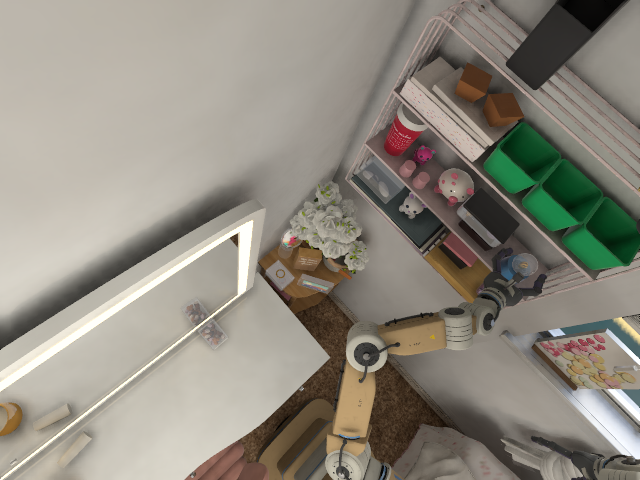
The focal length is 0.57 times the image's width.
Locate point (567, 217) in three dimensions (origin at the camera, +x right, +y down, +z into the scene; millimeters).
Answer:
(505, -46, 755)

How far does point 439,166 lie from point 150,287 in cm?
83.6

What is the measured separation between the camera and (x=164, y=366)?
1425 millimetres

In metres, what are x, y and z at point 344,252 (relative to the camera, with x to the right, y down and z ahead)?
(0.098, 0.050, 1.477)

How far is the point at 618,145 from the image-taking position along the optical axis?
0.666m

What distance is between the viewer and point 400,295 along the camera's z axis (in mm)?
1777

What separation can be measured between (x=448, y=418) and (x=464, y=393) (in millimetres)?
469

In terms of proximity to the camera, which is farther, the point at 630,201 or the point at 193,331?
the point at 193,331

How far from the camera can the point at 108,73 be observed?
425 mm

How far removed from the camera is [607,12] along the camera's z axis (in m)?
0.602

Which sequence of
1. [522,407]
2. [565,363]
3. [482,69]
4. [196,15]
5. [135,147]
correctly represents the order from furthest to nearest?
[522,407], [565,363], [482,69], [135,147], [196,15]

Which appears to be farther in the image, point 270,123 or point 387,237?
point 387,237

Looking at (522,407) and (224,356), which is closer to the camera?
(224,356)

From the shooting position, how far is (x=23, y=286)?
61.4cm

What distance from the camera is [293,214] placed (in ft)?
5.123

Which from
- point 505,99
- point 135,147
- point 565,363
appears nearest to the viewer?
point 135,147

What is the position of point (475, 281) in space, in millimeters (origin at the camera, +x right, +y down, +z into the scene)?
(489, 130, 1164)

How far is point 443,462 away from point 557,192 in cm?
142.3

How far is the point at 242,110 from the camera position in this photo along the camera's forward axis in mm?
683

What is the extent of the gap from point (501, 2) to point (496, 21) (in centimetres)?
4.9

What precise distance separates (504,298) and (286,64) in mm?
695

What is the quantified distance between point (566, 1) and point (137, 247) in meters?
0.920

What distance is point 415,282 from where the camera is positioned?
1.604m
